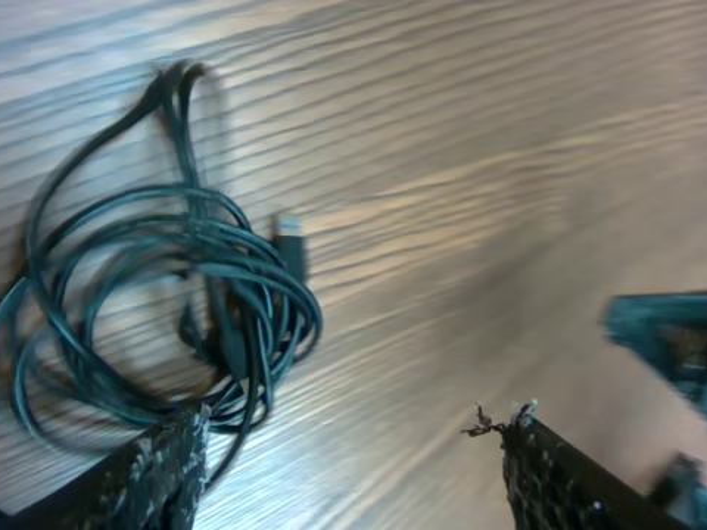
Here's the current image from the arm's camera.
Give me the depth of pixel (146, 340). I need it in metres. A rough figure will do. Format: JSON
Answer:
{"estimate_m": 0.22}
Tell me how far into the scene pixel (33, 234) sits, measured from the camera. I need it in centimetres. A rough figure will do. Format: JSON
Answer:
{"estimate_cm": 20}
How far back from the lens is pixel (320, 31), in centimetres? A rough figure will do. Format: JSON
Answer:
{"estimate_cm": 25}
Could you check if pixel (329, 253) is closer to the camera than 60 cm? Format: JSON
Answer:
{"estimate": true}
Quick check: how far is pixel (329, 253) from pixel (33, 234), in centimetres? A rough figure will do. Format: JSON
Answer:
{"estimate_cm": 14}
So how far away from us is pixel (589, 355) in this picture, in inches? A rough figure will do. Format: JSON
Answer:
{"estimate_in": 16}
